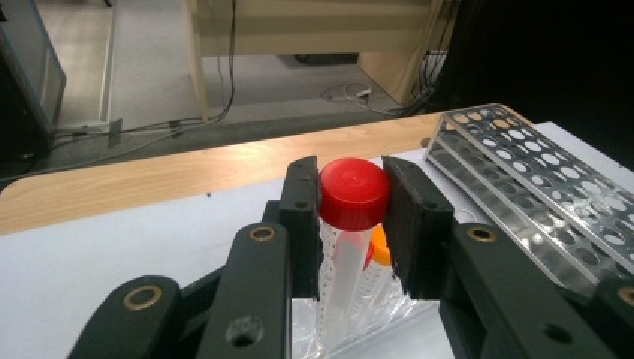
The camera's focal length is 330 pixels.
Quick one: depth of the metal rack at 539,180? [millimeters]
321 millimeters.
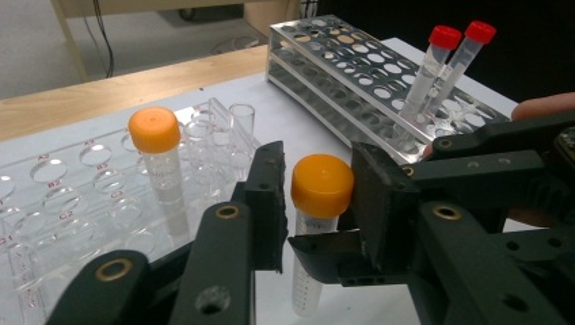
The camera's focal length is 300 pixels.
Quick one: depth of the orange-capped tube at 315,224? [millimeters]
106 millimeters.
